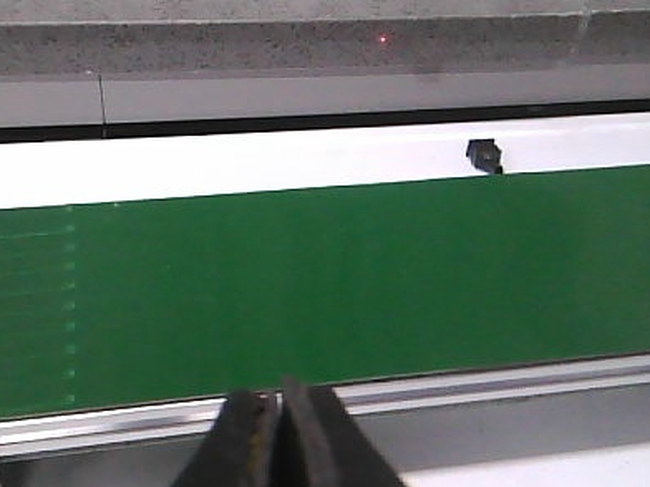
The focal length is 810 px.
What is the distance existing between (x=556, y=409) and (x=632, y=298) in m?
0.076

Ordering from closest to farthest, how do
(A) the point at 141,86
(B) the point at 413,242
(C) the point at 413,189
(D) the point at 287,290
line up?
(D) the point at 287,290 < (B) the point at 413,242 < (C) the point at 413,189 < (A) the point at 141,86

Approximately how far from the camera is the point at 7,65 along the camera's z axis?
1.882ft

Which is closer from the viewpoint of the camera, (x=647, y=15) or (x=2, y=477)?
(x=2, y=477)

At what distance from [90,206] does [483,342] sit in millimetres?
223

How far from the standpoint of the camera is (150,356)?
0.365 meters

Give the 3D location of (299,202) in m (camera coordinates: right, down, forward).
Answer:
(-0.015, -0.023, 0.467)

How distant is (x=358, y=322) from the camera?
396 millimetres

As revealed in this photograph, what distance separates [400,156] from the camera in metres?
0.645

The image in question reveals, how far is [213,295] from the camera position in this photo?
0.401 m

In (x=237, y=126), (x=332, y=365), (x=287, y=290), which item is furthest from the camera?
(x=237, y=126)

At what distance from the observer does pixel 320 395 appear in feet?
0.388

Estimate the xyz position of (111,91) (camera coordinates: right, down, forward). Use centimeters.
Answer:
(-16.3, -11.6, 61.5)

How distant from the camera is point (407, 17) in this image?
24.29 inches

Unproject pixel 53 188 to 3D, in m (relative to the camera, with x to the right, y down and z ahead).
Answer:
(-0.194, -0.040, 0.573)

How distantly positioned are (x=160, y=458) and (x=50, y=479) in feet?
0.176

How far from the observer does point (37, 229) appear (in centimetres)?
42.8

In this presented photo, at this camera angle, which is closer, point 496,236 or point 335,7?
point 496,236

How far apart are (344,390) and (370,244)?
104mm

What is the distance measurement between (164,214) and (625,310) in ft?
0.806

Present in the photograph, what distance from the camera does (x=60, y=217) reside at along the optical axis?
437 mm

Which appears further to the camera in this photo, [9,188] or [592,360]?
[9,188]

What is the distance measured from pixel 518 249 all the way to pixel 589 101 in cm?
32.1
